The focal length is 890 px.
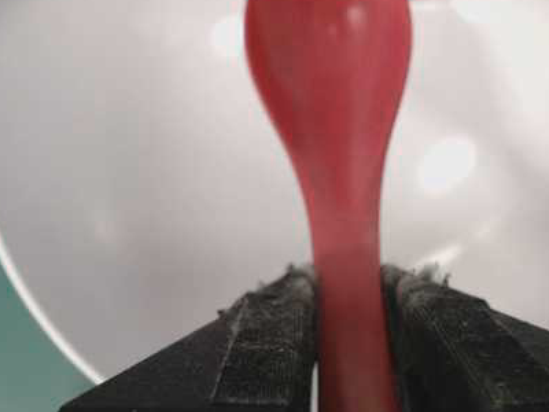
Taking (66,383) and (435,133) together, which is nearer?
(435,133)

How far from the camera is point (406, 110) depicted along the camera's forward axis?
0.763 feet

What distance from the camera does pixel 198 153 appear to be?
0.24m

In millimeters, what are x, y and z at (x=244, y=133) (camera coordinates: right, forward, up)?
(-8, 241, 19)

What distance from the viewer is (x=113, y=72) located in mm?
226

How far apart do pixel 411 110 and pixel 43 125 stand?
0.303ft

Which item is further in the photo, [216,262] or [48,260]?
[216,262]

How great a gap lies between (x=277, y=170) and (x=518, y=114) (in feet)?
0.21

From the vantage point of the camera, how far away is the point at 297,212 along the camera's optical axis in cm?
24.6

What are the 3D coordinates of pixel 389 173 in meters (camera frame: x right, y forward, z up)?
(0.031, 0.239, 0.009)

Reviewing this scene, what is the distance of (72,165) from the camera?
0.22 metres

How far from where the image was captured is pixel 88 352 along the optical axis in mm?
212

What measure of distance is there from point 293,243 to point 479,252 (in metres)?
0.05

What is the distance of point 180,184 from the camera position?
0.784 feet

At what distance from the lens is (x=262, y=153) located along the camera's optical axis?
24.2 cm

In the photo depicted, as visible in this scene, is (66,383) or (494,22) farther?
(66,383)

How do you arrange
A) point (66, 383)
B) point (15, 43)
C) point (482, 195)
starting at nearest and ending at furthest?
point (15, 43) < point (482, 195) < point (66, 383)

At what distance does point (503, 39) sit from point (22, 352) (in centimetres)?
18.5

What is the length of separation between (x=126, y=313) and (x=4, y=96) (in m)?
0.06

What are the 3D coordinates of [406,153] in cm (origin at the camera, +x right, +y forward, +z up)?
(3.5, 23.6, 1.4)

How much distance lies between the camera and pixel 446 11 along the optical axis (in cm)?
22.0

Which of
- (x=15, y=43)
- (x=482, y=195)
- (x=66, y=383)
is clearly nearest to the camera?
(x=15, y=43)

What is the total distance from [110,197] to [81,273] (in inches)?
0.86
